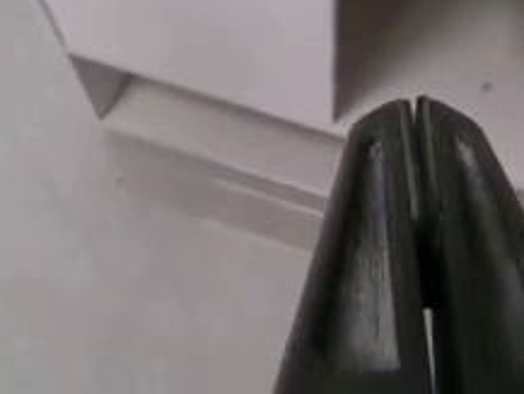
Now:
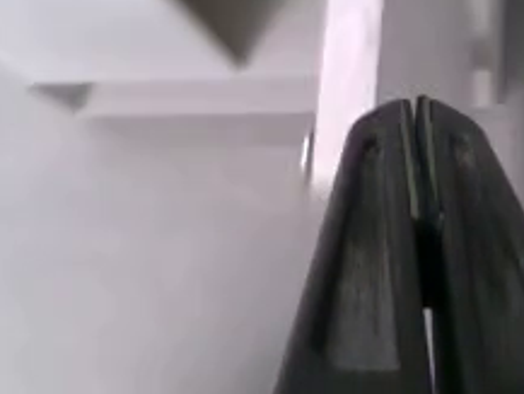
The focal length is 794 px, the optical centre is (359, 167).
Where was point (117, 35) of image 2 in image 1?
[235, 0]
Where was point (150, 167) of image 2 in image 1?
[161, 209]
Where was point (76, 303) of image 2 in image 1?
[1, 340]
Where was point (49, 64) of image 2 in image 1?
[122, 21]
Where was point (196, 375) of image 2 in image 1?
out of view
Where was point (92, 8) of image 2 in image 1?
out of view
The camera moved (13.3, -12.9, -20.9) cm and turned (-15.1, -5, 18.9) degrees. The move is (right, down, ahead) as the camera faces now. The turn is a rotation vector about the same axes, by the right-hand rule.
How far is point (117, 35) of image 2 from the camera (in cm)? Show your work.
Match in image 1: (235, 0)
Lens distortion: small
Corrected for the turn = (235, 0) rotated by (15.1, 5, -18.9) degrees = (210, -185)
Disparity in y = -185 − 35 = -220 px
Pixels from centre = -185 − 167 = -352 px
Depth = (focal length × move down − pixels from centre × move ahead) / disparity = (794 × (-12.9) − (-352) × (-20.9)) / (-220) = (-10242.6 − 7356.8) / (-220) = -17599.4 / (-220) = 80.0 cm
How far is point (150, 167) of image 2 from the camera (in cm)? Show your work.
Match in image 1: (161, 209)
Lens distortion: small
Corrected for the turn = (161, 209) rotated by (15.1, 5, -18.9) degrees = (220, 53)
Disparity in y = 53 − 167 = -114 px
Pixels from centre = 53 − 167 = -114 px
Depth = (focal length × move down − pixels from centre × move ahead) / disparity = (794 × (-12.9) − (-114) × (-20.9)) / (-114) = (-10242.6 − 2382.6) / (-114) = -12625.2 / (-114) = 110.7 cm
